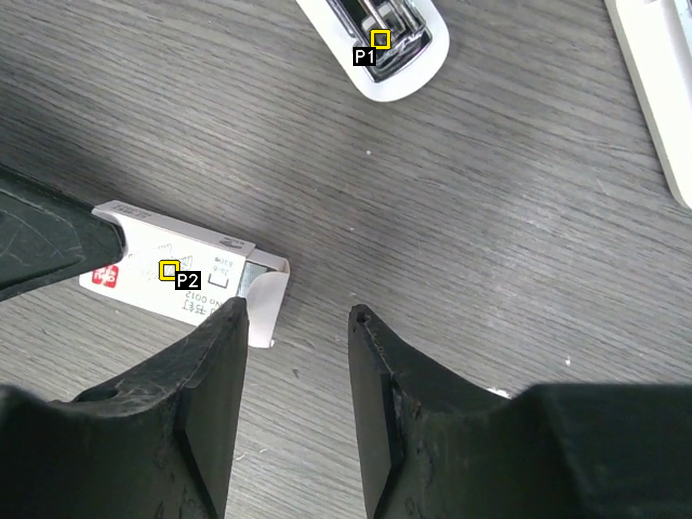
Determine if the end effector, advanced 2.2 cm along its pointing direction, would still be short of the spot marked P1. yes
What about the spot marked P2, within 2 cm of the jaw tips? no
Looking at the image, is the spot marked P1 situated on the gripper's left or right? right
